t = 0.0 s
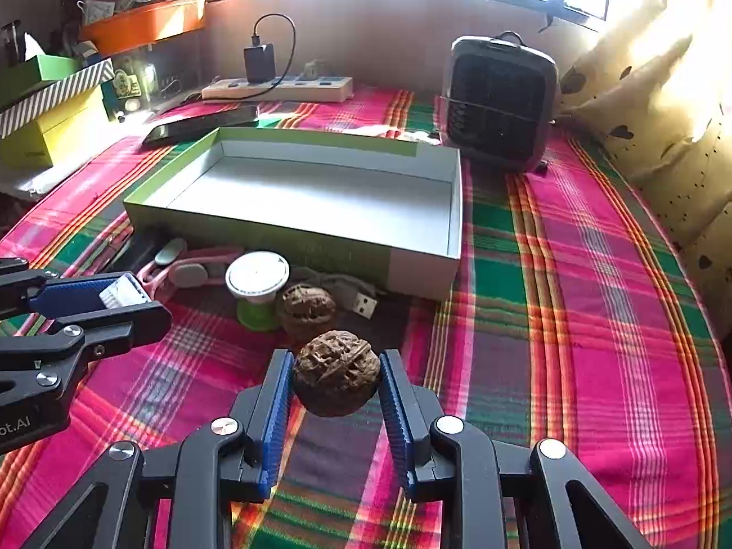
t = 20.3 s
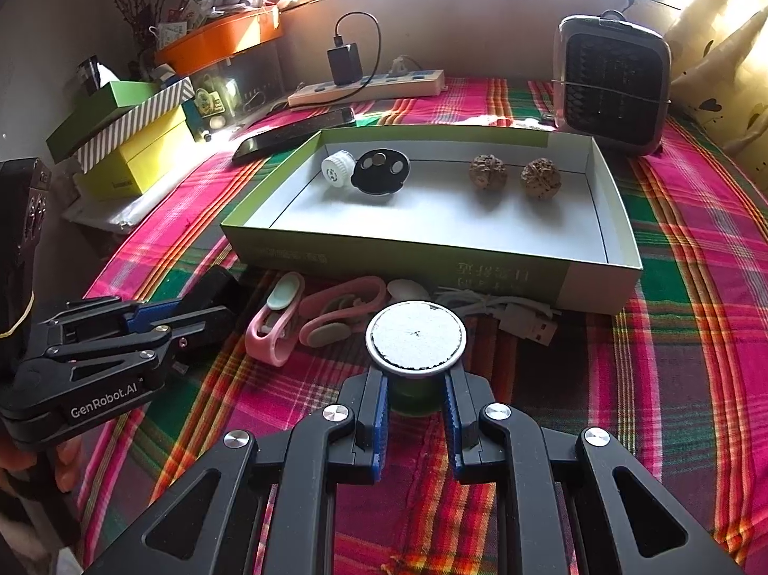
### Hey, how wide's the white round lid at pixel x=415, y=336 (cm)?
Roughly 3.4 centimetres.

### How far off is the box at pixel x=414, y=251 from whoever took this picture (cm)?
Roughly 15.1 centimetres.

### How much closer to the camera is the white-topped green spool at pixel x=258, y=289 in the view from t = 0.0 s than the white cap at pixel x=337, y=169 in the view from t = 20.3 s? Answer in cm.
7.3 centimetres.

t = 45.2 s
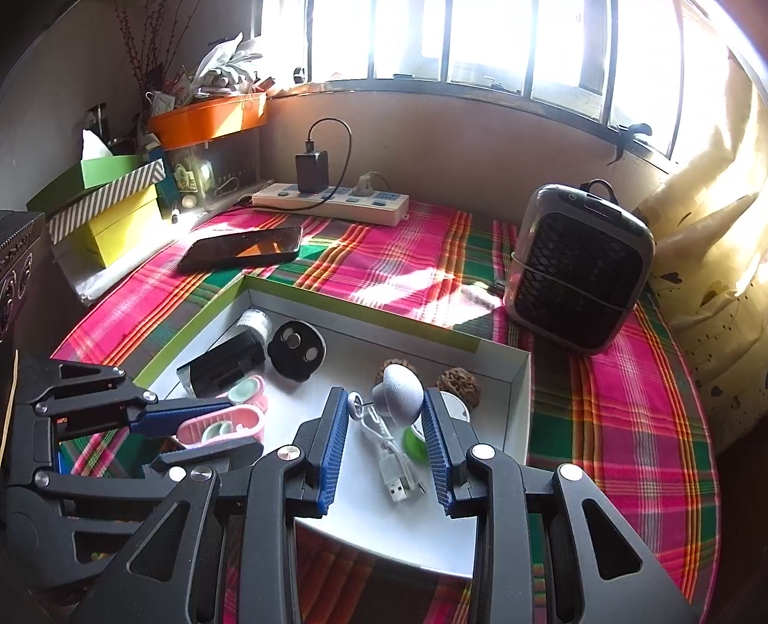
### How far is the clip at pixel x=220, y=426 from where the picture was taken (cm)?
Roughly 12.9 centimetres.

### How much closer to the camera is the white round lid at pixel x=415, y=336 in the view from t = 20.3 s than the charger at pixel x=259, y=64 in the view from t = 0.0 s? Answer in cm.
37.8 centimetres.

